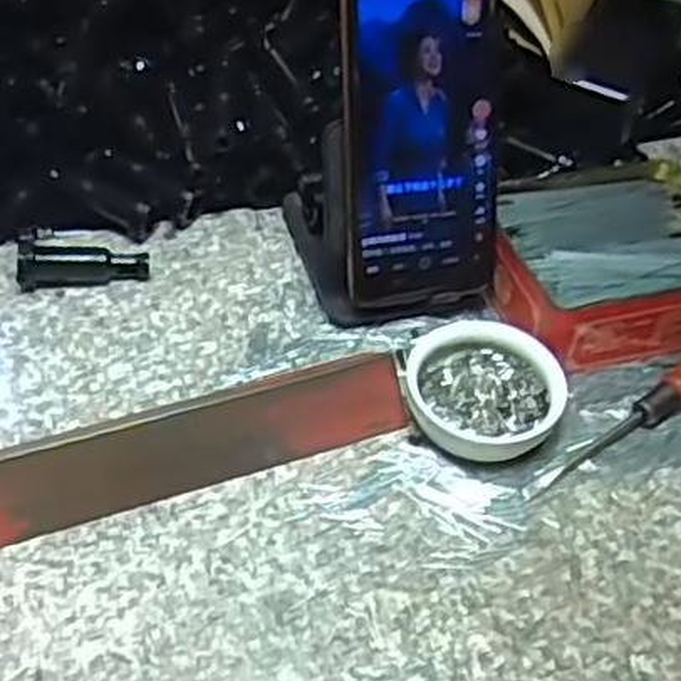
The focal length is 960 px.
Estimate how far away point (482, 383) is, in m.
0.44
